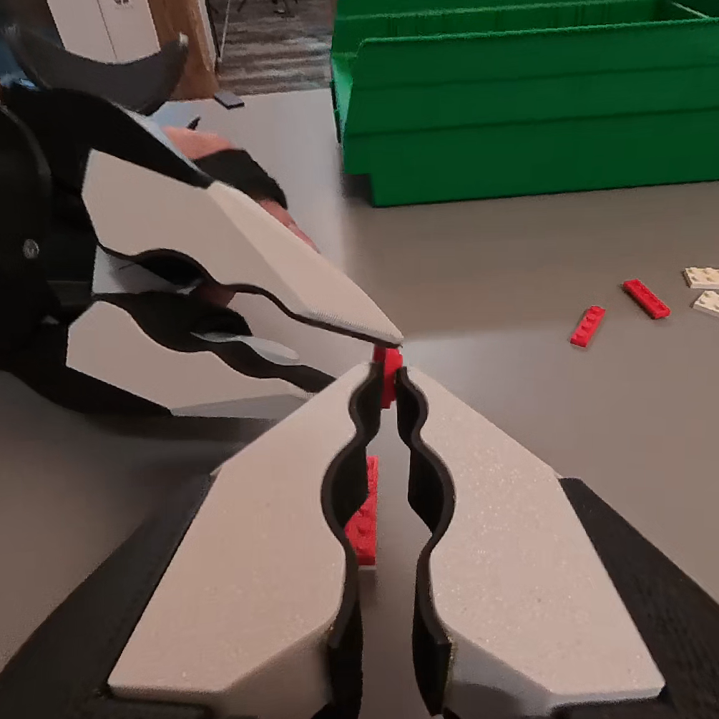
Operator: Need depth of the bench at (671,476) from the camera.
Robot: Approx. 21.6cm
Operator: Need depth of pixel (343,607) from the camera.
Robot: Approx. 7.1cm
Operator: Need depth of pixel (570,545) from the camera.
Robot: Approx. 7.8cm
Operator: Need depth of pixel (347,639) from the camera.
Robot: Approx. 7.0cm
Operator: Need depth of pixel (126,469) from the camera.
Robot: Approx. 24.0cm
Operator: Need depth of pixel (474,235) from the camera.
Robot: Approx. 37.8cm
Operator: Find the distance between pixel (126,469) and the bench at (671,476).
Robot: Approx. 21.9cm
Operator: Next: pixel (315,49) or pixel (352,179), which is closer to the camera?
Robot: Pixel (352,179)
